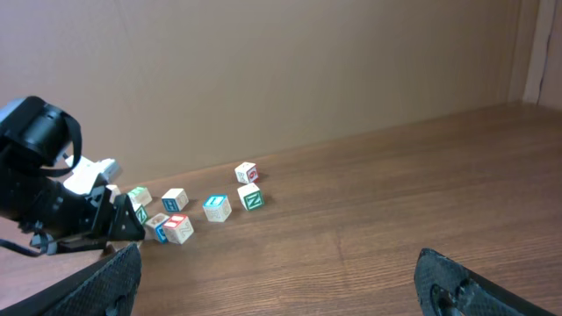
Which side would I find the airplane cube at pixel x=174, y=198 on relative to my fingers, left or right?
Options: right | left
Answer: left
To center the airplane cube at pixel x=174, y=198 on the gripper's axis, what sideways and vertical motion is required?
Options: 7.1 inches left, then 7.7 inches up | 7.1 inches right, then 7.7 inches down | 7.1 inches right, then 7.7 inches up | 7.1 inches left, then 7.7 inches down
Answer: 7.1 inches left, then 7.7 inches down
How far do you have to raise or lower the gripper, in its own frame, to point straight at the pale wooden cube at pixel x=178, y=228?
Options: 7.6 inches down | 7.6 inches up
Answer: 7.6 inches down
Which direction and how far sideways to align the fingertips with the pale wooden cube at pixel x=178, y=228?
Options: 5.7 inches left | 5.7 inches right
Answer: 5.7 inches left
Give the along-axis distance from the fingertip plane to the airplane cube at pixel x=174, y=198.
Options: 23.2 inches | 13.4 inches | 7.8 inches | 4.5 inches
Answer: 13.4 inches
